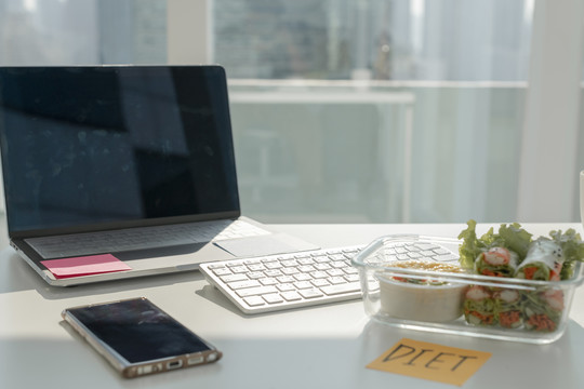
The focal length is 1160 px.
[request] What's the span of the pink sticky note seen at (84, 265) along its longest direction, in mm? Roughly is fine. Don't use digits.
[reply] Eighty-six millimetres
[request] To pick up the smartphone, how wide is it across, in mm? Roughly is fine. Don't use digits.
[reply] Sixty-five millimetres
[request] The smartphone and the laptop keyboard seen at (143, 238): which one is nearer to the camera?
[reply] The smartphone
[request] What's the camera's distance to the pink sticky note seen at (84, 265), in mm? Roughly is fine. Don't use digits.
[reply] One thousand one hundred forty-eight millimetres
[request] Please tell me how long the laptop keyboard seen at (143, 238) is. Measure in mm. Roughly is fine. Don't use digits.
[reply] Two hundred fifty-nine millimetres
